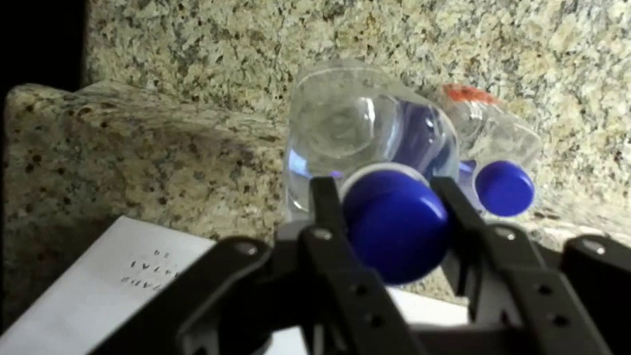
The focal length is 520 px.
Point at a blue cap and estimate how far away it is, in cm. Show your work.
Location: (505, 188)
Edge pixels: (488, 163), (520, 213)
Apparent size = √((520 - 488)² + (213 - 163)²) = 59 px
True size ≈ 3.4 cm
Distance from the camera = focal length · true size / apparent size = 520 · 3.4 / 59 = 30.0 cm
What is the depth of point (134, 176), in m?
0.395
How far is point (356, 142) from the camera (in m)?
0.179
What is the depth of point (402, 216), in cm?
14.1
